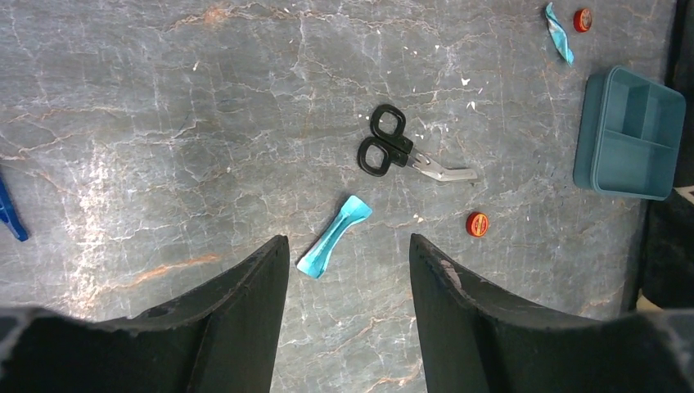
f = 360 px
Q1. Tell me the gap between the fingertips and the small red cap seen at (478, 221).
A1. about 258 mm

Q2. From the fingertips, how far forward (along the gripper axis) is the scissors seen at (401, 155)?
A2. about 150 mm

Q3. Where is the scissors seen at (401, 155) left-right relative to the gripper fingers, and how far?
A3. 47 mm right

